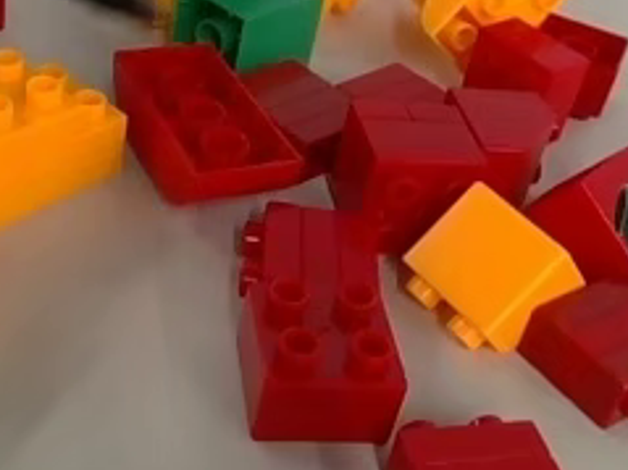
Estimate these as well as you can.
Input: Pushing the yellow-orange brick seen at column 484, row 261 away from the green block seen at column 245, row 9: right or left, camera view?
Output: right
Input: Would cropping away the right half of this picture keep the yellow-orange brick seen at column 484, row 261 in view?
Output: no
